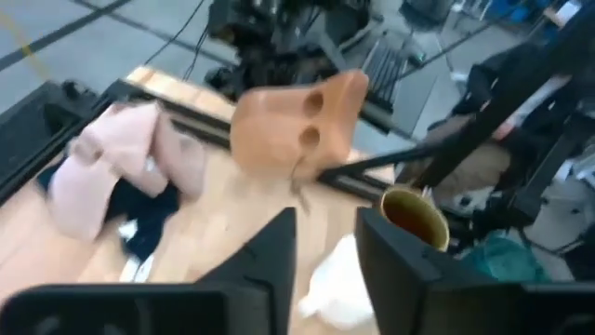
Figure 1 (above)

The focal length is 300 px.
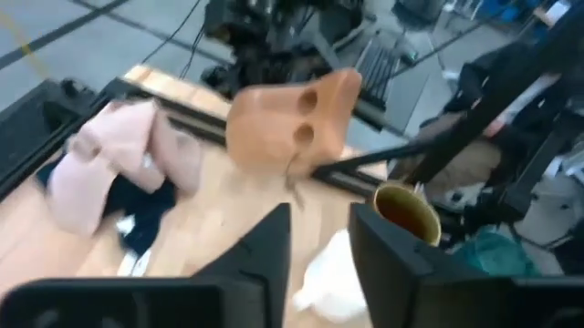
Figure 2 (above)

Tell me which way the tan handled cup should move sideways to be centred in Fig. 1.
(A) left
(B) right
(A) left
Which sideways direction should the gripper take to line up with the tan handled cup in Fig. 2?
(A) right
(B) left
(A) right
